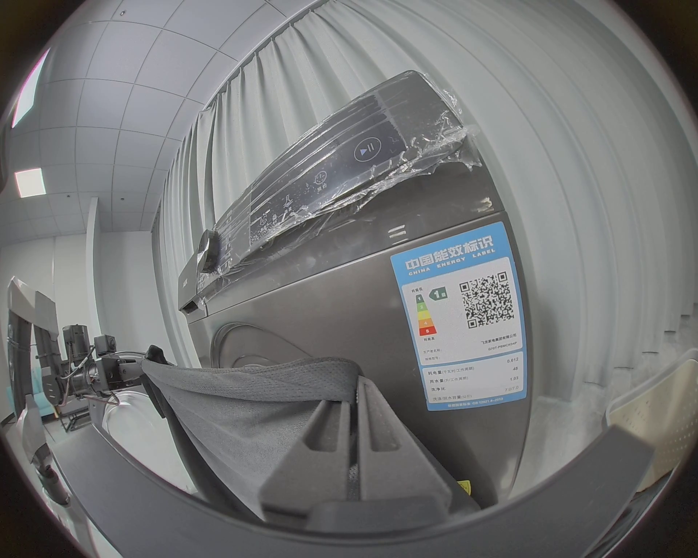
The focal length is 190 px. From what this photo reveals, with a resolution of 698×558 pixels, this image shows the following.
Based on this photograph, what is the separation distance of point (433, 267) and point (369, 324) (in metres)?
0.057

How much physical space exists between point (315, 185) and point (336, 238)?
0.043 meters

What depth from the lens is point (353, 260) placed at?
0.416ft

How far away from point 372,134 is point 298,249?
99 millimetres

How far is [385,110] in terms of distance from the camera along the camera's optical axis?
0.331ft

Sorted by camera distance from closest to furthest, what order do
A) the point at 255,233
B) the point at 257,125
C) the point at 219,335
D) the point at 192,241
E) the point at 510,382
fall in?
the point at 510,382, the point at 255,233, the point at 219,335, the point at 257,125, the point at 192,241

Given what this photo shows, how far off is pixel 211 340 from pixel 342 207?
35.1cm

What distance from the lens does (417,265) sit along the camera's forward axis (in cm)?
10.8

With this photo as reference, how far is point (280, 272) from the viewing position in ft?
0.529

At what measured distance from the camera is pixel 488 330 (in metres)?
0.092

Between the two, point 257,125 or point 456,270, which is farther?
point 257,125

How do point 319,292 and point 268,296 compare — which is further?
point 268,296

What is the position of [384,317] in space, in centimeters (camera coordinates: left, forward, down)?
(-2.3, 12.2, 2.6)

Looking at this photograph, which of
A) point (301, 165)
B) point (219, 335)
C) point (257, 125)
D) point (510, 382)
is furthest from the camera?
point (257, 125)

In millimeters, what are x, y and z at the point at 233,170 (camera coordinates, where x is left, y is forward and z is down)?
(782, 1051, -730)

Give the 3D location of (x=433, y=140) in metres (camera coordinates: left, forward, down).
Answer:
(-0.046, 0.085, -0.076)

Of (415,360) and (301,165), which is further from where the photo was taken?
(301,165)

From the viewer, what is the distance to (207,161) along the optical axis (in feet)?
3.835

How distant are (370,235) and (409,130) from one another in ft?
0.229

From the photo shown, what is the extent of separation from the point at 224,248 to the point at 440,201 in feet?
0.766

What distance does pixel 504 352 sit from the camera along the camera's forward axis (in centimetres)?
8.7

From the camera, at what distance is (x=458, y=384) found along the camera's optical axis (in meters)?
0.102

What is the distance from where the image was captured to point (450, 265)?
0.099m
